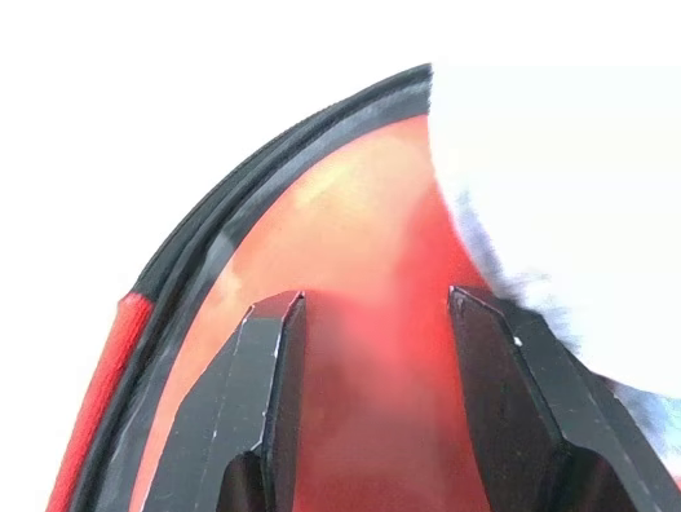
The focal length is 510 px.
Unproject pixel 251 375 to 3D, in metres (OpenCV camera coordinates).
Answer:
(-0.012, 0.016, 0.067)

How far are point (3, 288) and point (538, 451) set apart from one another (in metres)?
0.11

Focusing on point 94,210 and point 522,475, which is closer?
point 522,475

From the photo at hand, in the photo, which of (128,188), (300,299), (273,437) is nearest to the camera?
(273,437)

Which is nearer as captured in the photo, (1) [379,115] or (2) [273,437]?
(2) [273,437]

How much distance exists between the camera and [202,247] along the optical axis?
10.9cm

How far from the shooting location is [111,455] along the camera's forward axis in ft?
0.29

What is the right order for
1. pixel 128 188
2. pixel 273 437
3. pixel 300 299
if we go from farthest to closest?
pixel 128 188
pixel 300 299
pixel 273 437

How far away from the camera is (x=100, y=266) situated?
115 millimetres

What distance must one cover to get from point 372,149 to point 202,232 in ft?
0.14

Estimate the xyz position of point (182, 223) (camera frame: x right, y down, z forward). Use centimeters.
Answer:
(-3.3, -0.7, 10.4)

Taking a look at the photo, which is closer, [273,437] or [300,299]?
[273,437]

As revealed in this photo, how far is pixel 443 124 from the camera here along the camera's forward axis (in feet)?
0.28

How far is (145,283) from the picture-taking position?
9.6 cm

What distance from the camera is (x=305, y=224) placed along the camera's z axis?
0.372 ft

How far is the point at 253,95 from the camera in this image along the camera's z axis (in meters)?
0.14

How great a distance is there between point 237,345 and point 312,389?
27 mm

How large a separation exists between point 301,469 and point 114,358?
1.54 inches

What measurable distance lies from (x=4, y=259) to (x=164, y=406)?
0.06 meters

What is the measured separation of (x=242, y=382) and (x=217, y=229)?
4.7cm

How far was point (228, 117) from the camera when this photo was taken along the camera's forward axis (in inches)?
5.24

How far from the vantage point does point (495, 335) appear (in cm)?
7.6

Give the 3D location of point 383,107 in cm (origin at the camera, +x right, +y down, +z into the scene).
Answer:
(1.0, -3.3, 11.5)
